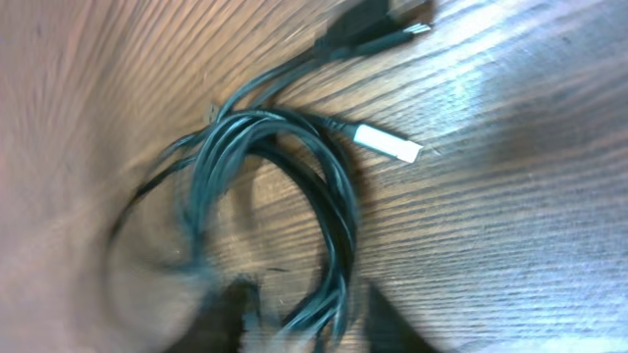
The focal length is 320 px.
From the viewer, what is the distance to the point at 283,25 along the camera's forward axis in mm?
158

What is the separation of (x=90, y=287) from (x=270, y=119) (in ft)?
1.06

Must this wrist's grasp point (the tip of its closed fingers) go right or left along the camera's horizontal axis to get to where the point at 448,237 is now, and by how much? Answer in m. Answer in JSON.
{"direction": "right", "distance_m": 0.060}

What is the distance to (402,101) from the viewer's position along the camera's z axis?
0.14 metres

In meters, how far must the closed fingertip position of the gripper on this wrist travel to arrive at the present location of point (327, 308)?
0.09

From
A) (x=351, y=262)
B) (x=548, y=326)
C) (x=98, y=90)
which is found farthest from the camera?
(x=98, y=90)

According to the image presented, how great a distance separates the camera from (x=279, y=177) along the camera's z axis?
0.587ft

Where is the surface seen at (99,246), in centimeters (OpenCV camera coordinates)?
(-21.1, 7.2, 31.5)

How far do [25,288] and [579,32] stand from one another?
2.202 ft

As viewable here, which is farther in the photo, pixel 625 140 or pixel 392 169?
pixel 392 169

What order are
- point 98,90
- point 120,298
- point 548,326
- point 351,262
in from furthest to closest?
point 120,298 > point 98,90 > point 351,262 > point 548,326

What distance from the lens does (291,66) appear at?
0.16 m

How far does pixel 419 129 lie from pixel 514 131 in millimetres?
35

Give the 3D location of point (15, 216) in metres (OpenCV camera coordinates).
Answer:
(-0.403, 0.056, 0.429)

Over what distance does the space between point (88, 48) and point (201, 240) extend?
0.18 meters

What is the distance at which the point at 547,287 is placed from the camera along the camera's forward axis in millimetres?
122

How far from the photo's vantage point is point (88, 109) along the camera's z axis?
272 millimetres

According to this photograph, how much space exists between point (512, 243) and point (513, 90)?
2.34 inches

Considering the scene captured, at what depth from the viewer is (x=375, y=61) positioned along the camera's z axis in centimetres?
13.8

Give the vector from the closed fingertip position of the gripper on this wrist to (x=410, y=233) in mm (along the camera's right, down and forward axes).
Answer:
(46, -8, 52)

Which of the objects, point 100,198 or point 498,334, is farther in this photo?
point 100,198

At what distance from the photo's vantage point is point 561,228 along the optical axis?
0.12m

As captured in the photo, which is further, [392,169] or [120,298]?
[120,298]

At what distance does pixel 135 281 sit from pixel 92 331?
153 mm

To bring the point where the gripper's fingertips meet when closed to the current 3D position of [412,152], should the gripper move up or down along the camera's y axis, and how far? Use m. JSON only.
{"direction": "up", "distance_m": 0.045}

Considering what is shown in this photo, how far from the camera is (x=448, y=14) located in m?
0.12

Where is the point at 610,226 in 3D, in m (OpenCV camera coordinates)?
(0.103, 0.018, 0.109)
